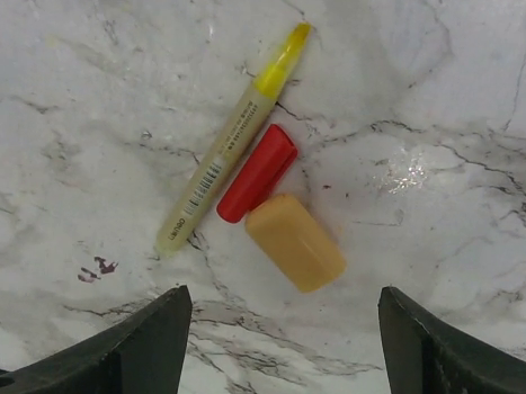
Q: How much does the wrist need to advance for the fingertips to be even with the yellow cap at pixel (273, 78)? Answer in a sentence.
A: Moving straight along its axis, the tool tip reaches the level of the yellow cap at pixel (273, 78) after 0.054 m.
